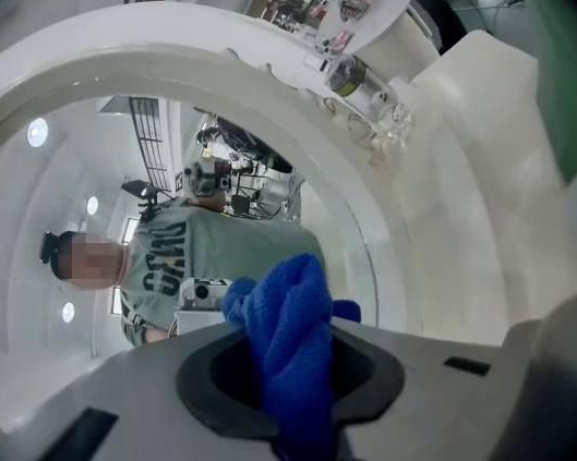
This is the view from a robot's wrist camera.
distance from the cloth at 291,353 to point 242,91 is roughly 25.4 cm
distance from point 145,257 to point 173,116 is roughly 420.2 cm
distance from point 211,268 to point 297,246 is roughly 27.3 cm
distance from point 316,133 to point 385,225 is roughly 13.6 cm
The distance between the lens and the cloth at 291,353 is 6.5 cm.
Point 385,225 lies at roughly 17.7 cm from the camera.
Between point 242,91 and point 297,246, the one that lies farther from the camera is point 297,246.
